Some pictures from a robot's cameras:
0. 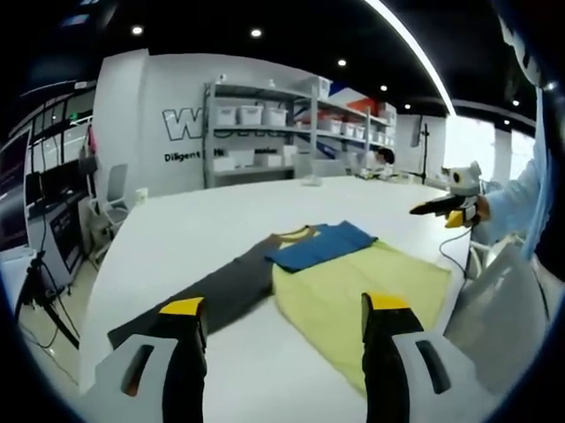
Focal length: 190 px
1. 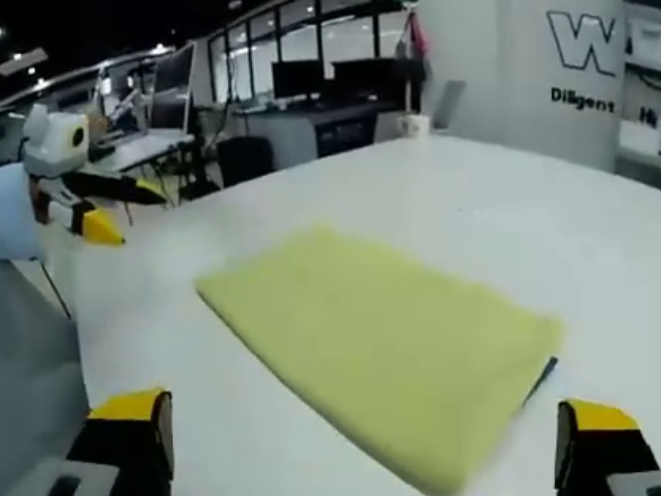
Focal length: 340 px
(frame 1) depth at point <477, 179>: 67.4 cm.
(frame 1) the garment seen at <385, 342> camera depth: 29.2 cm.
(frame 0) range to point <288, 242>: 47.6 cm.
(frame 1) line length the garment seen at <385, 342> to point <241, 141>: 268.4 cm.
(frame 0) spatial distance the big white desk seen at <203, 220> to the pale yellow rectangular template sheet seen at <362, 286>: 52.3 cm.
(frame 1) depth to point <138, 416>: 7.9 cm.
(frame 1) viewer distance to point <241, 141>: 265.9 cm.
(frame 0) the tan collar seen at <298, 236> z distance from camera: 50.8 cm.
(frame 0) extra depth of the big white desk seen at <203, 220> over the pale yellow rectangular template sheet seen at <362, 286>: 28.0 cm.
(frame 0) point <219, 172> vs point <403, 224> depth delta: 146.6 cm.
